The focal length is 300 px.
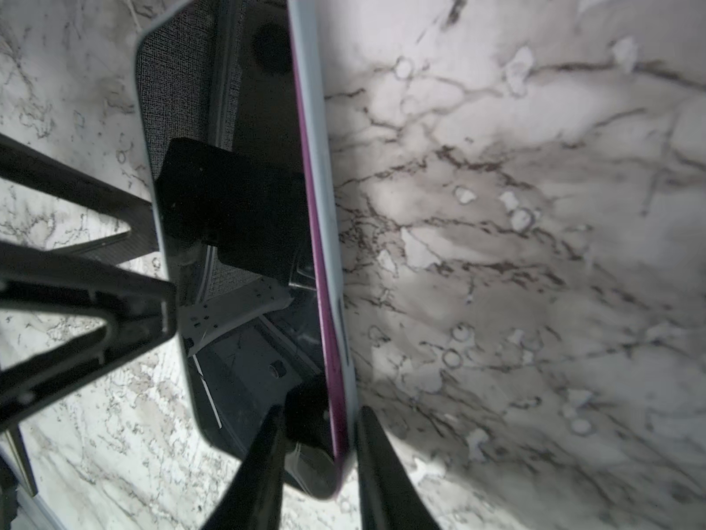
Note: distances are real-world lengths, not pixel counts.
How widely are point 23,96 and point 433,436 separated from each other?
9.49 inches

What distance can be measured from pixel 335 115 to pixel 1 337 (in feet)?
0.95

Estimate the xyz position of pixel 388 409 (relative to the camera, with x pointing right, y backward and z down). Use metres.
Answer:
(0.011, -0.101, 0.044)

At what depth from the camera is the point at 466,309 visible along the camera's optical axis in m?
0.09

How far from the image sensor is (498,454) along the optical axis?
0.303 ft

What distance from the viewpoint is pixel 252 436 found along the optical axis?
0.11m

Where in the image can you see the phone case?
[305, 45]

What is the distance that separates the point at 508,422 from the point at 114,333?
10.7 centimetres

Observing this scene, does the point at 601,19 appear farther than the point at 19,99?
No

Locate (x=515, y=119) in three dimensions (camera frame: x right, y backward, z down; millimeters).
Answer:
(38, -75, -33)

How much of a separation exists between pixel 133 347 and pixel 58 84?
14.1 cm

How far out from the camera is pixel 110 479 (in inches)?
6.83

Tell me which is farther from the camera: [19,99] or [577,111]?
[19,99]

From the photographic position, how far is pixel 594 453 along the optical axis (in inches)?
3.31

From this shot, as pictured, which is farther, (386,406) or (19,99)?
(19,99)

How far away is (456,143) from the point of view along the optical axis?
0.260 feet

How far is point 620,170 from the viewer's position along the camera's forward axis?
0.07 m

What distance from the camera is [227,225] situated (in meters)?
0.10
